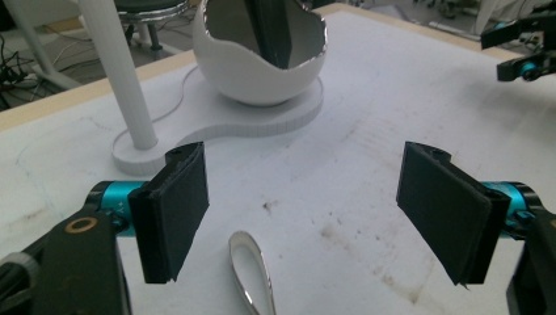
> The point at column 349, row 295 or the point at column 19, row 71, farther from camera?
point at column 19, row 71
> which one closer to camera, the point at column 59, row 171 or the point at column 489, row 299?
point at column 489, row 299
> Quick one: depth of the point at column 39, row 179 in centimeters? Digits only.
23.5
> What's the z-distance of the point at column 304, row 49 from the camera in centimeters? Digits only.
32.3
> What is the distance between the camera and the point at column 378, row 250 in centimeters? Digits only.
20.5
